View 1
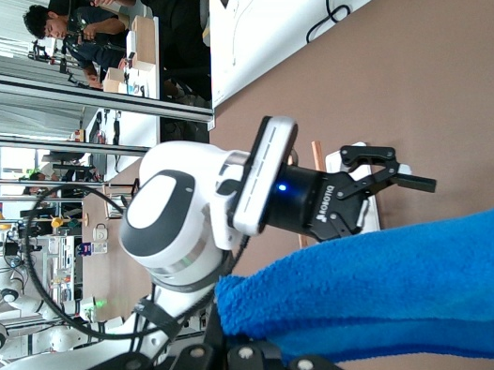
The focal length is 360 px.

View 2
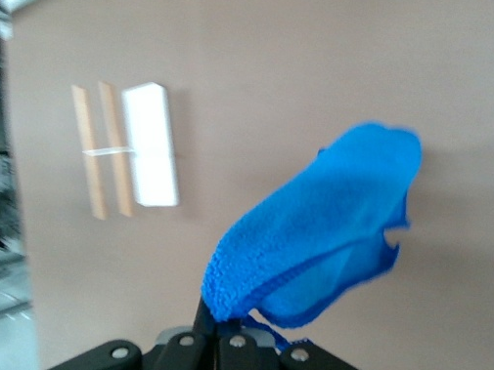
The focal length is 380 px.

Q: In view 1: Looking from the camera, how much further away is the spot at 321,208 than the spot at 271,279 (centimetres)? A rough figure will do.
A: 25
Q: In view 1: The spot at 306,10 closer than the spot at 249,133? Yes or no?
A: Yes
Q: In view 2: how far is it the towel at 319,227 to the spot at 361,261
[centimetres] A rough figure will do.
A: 2
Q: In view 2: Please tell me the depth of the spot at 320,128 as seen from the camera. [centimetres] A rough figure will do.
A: 56
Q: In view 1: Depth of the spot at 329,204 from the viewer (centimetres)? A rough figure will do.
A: 39
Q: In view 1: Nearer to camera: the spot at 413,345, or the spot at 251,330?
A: spot at 251,330
